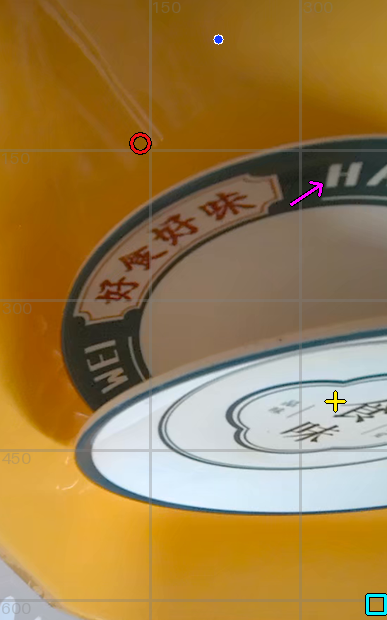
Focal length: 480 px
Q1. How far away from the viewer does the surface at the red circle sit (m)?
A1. 0.137 meters

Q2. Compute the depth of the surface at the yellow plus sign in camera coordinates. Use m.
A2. 0.146 meters

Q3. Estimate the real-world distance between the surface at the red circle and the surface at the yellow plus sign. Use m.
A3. 0.094 meters

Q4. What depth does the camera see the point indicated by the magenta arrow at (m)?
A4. 0.126 meters

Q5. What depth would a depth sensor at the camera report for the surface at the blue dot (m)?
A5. 0.117 meters

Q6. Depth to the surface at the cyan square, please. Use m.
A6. 0.244 meters

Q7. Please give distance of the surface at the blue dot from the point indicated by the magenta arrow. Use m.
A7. 0.043 meters

